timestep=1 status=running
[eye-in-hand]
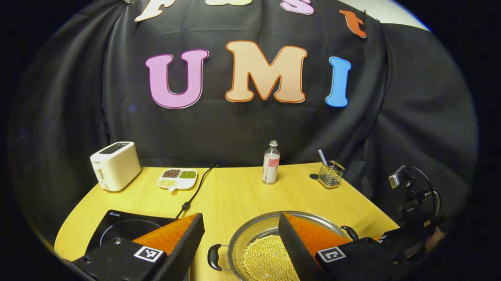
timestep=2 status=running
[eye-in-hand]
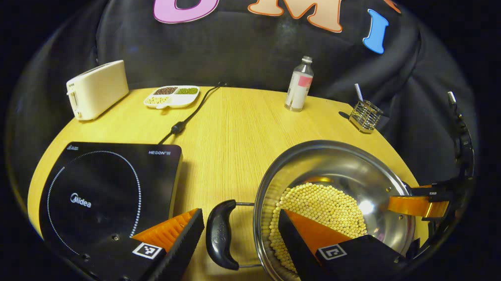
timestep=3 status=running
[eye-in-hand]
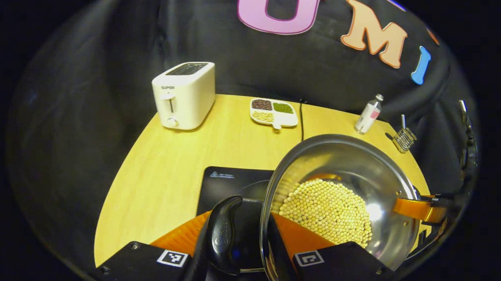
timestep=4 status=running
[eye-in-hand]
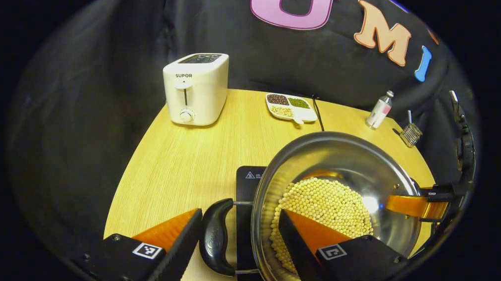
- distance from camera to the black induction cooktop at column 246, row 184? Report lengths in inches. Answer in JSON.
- {"value_in": 8.6}
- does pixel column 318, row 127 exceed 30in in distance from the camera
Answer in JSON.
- {"value": false}
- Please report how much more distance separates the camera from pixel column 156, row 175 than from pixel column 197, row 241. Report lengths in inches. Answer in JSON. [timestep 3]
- {"value_in": 8.3}
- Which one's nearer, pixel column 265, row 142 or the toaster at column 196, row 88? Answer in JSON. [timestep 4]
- {"value": "toaster at column 196, row 88"}
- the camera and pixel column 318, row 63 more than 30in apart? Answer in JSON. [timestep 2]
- {"value": false}
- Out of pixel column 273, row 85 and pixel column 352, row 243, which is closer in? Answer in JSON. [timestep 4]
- {"value": "pixel column 352, row 243"}
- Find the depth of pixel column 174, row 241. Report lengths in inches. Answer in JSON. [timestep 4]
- {"value_in": 3.0}
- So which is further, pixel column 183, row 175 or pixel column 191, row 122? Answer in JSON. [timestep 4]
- {"value": "pixel column 191, row 122"}
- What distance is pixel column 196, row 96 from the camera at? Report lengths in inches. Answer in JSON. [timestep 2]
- {"value_in": 16.0}
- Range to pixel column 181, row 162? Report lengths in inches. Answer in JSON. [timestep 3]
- {"value_in": 12.9}
